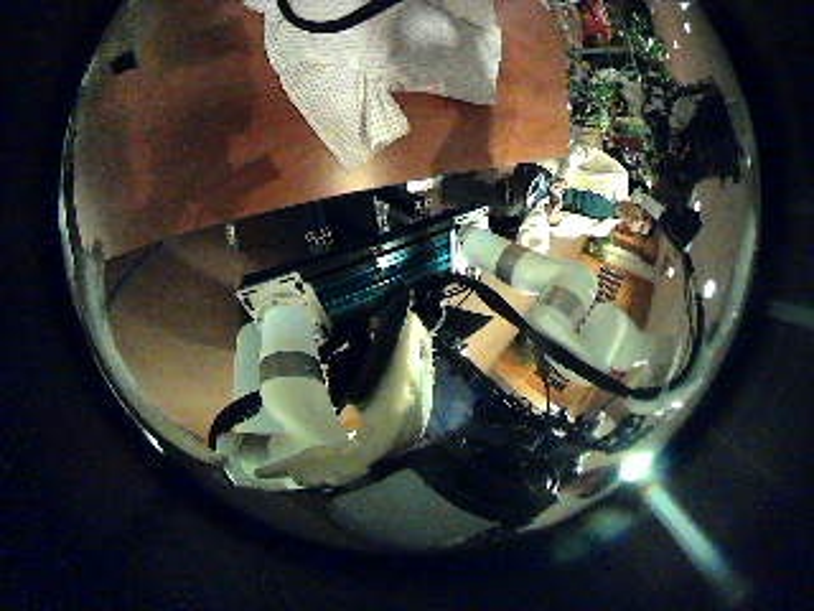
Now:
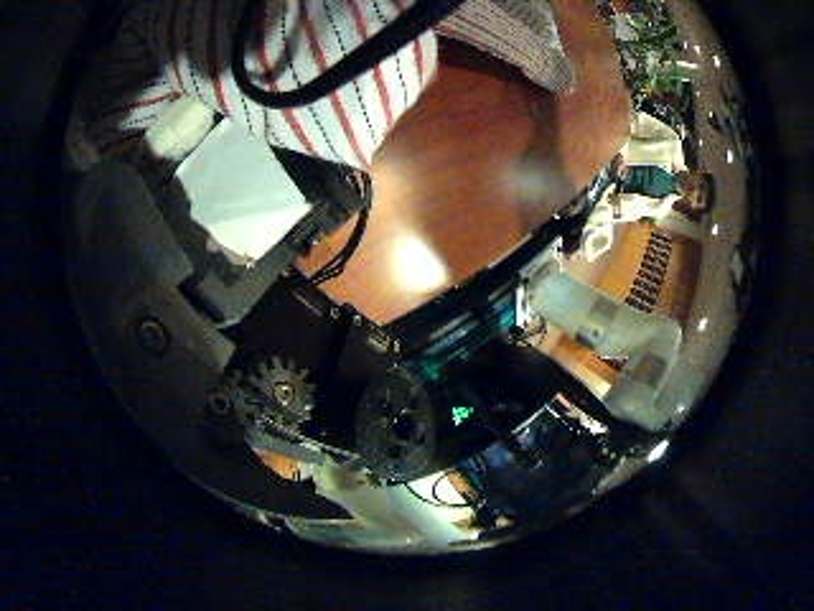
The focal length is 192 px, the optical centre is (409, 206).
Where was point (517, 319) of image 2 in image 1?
[452, 261]
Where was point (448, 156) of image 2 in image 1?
[413, 107]
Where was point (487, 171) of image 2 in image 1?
[431, 121]
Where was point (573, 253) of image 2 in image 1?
[510, 243]
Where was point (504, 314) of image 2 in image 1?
[441, 249]
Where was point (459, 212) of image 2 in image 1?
[414, 135]
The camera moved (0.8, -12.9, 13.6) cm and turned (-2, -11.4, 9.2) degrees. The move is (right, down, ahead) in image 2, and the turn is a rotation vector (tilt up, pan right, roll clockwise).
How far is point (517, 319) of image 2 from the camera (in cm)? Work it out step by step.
In image 1: (452, 261)
Lens distortion: too large to triangulate
Estimated depth ≈ 31.5 cm
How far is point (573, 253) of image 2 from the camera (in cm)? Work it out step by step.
In image 1: (510, 243)
Lens distortion: too large to triangulate
Estimated depth ≈ 60.7 cm
